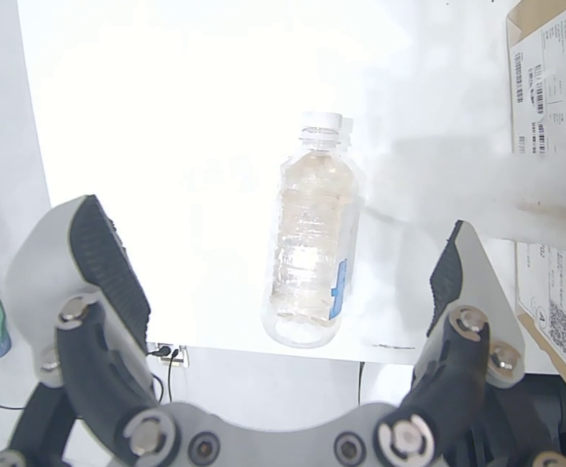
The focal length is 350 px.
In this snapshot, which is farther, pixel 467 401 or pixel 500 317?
pixel 500 317

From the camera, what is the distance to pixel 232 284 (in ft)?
1.135

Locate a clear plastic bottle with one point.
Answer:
(311,235)

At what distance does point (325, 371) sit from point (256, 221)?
861 millimetres

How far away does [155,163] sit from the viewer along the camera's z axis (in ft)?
1.083

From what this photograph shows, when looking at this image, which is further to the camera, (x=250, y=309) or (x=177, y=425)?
(x=250, y=309)

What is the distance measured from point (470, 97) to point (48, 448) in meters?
0.303

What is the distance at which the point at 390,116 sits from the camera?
269 mm

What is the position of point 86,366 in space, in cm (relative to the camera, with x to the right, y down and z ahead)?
(-4.3, 2.9, 7.6)

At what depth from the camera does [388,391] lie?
668mm

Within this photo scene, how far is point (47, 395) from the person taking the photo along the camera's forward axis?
0.082m

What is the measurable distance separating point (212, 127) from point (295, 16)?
117 millimetres

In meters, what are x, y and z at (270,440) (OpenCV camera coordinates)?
(-0.002, 0.039, 0.066)

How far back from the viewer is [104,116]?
329 mm

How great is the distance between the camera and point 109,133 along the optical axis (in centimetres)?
33.3

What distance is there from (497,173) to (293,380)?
978 mm

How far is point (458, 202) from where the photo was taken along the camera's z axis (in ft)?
0.900
